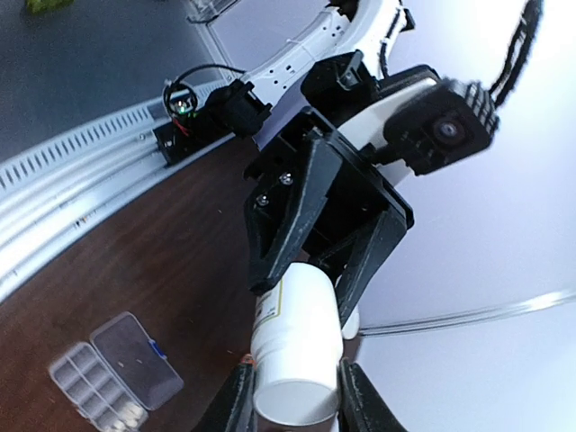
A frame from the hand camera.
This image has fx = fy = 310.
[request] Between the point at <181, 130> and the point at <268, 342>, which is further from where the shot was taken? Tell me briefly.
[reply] Probably the point at <181, 130>.
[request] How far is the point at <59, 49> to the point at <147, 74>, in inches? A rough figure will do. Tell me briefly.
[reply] 7 in or so.
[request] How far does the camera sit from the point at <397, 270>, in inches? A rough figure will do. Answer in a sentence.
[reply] That's 31 in.
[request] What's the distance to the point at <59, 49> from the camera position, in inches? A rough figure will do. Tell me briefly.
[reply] Roughly 12 in.
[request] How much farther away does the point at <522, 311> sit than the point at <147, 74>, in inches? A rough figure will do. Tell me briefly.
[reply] Approximately 9 in.
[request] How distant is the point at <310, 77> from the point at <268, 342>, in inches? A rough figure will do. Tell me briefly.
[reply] Roughly 11 in in a straight line.
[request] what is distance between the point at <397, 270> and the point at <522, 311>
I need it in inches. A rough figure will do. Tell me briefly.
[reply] Around 16 in.
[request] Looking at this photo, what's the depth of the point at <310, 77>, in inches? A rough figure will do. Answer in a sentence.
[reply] I'd say 11 in.
